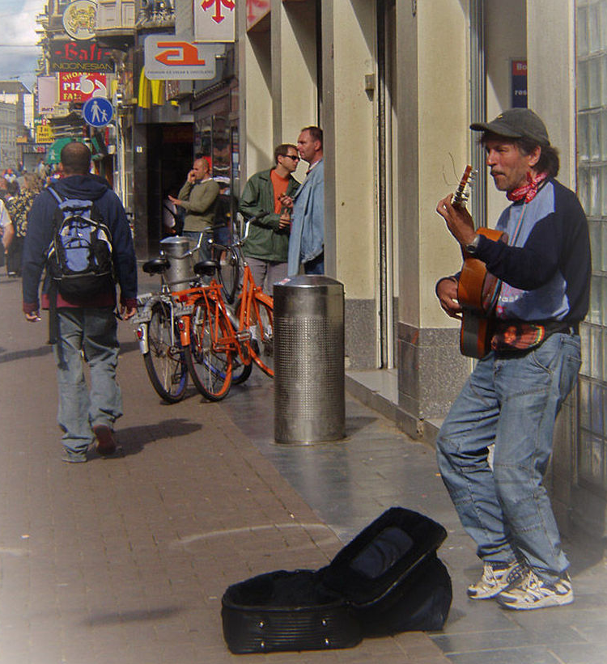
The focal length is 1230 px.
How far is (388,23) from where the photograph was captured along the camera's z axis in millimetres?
10442

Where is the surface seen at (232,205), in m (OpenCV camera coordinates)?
(-1.10, -1.97, 18.98)

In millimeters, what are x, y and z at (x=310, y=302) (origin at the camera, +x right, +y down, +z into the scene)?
(45, -196, 8013)

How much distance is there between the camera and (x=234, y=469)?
7.44 m

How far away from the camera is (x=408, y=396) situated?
27.2 ft

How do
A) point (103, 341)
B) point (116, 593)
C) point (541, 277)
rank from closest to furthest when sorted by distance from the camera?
point (541, 277) → point (116, 593) → point (103, 341)

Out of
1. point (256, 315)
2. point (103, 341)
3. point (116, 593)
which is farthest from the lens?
point (256, 315)

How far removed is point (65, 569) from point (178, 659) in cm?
129

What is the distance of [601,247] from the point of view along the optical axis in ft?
17.6

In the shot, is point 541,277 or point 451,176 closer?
point 541,277

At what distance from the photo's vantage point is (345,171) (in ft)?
34.4

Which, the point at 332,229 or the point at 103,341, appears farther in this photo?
the point at 332,229

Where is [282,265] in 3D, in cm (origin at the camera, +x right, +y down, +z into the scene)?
(-20, -62, 1141)

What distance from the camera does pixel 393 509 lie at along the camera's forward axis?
15.9ft

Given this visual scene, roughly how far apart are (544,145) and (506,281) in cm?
57

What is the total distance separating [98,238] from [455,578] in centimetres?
341

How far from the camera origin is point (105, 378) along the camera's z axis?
7773 millimetres

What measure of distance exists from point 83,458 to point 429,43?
137 inches

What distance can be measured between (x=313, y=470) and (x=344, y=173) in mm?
3842

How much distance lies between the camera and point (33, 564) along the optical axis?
5534mm

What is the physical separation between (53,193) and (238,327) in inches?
111

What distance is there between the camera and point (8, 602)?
16.4 ft

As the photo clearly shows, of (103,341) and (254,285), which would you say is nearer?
(103,341)
